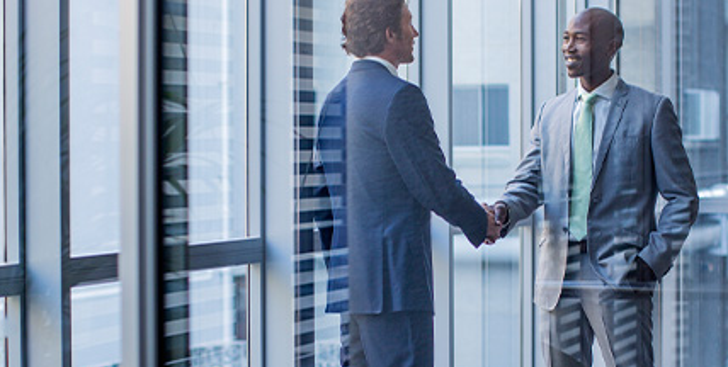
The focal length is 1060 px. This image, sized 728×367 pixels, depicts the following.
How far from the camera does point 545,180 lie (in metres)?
3.49

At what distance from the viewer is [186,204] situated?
253 centimetres

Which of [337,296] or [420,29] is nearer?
[337,296]

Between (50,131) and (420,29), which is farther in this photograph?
(420,29)

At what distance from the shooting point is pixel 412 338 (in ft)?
9.77

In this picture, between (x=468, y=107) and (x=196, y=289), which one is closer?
(x=196, y=289)

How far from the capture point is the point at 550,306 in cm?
361

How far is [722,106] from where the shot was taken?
3.64 metres

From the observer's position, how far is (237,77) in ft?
9.22

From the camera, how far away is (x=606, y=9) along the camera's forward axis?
3.72m

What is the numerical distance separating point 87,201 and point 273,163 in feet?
1.62

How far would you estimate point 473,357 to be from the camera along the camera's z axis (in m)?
3.90

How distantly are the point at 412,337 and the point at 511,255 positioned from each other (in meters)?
1.09

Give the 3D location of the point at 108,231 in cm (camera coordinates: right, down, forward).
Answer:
(-60, 11, 257)

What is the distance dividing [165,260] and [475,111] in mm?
1743

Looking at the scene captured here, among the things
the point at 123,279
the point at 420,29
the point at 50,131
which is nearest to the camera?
the point at 123,279

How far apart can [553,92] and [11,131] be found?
6.00 ft

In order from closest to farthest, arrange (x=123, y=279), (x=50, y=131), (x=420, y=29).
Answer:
(x=123, y=279)
(x=50, y=131)
(x=420, y=29)

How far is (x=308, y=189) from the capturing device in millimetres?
2969

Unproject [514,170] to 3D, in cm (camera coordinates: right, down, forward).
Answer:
(54, -5, 380)

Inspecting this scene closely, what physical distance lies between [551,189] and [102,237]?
151 cm

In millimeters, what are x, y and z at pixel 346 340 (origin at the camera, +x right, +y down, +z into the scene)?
(-49, 441, 2993)

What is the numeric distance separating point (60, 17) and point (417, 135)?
973 millimetres
